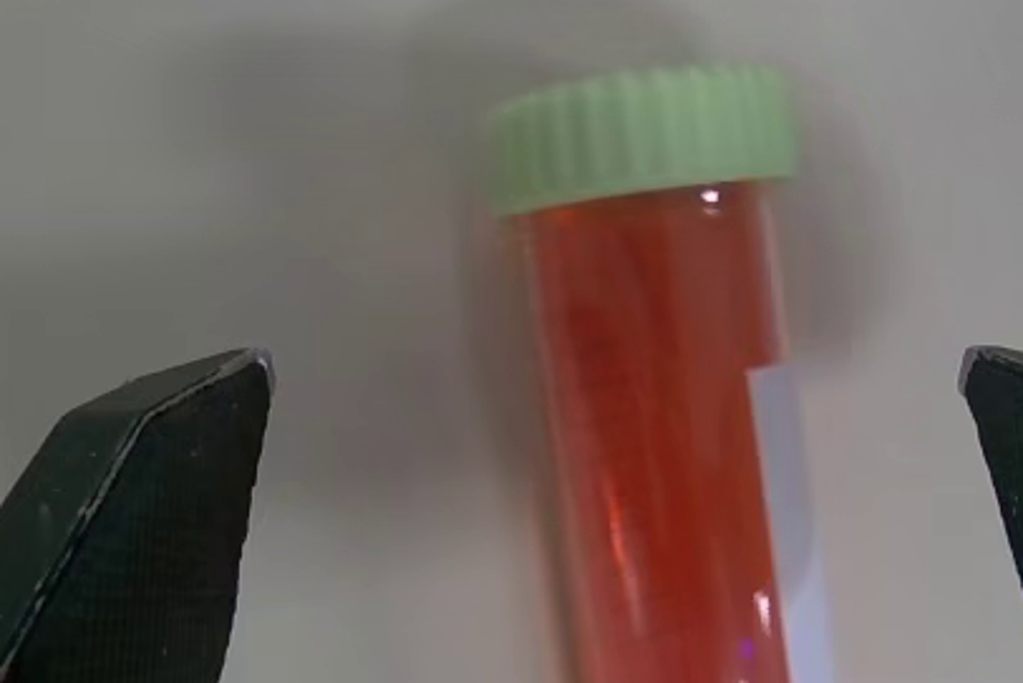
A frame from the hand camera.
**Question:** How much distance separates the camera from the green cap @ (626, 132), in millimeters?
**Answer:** 103 mm

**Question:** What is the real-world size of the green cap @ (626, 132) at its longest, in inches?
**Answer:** 1.3 in

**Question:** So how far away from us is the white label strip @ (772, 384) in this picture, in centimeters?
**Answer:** 11.8 cm

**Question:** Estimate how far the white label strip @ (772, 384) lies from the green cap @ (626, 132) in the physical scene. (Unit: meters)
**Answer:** 0.036 m

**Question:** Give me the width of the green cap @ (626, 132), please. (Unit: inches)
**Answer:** 0.5 in

